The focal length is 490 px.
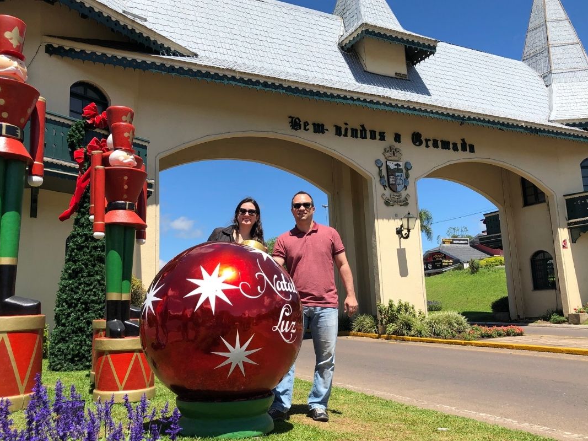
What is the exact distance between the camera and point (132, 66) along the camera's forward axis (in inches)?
476

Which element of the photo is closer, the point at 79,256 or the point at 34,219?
the point at 79,256

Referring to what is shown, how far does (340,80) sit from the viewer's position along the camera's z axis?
17.1 m

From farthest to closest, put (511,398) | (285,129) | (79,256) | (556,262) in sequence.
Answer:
(556,262)
(285,129)
(79,256)
(511,398)

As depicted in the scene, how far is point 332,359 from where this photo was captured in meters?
4.79

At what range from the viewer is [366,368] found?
9.25 meters

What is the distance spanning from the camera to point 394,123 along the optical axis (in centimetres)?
1794

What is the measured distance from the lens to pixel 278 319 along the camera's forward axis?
12.5 feet

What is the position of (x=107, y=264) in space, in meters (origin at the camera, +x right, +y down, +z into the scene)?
(-2.23, 0.52, 5.88)

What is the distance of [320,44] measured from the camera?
60.8 ft

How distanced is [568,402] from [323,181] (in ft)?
47.9

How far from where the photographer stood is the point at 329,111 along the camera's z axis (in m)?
16.7

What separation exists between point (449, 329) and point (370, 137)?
22.9 ft

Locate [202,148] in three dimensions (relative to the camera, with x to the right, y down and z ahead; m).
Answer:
(-3.17, -2.51, 17.08)

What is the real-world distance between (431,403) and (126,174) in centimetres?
457

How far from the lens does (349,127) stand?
670 inches

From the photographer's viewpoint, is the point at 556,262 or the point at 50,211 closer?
the point at 50,211

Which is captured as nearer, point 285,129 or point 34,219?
point 34,219

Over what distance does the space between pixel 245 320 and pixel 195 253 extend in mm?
694

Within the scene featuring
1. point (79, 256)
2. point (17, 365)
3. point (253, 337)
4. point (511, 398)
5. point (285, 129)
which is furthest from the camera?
point (285, 129)

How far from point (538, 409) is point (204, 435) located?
3.95 m

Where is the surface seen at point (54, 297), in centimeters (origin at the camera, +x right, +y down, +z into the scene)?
(-584, 189, 1194)

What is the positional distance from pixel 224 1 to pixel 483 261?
3741cm
